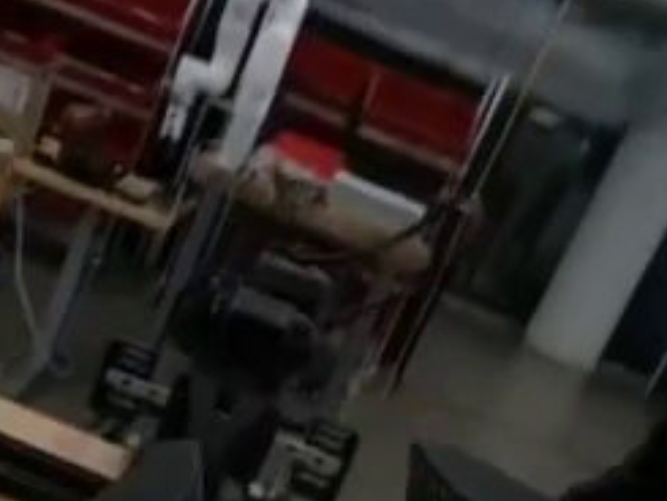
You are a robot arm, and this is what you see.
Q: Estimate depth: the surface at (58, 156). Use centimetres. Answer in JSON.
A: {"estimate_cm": 294.3}
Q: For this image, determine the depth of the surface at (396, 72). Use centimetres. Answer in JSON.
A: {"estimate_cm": 449.2}
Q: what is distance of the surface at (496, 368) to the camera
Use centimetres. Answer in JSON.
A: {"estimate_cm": 536.4}
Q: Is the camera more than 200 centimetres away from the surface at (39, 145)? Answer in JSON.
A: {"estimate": true}
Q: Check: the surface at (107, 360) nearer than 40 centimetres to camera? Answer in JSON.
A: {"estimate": false}
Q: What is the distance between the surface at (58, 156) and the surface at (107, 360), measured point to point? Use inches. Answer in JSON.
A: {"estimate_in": 98.6}
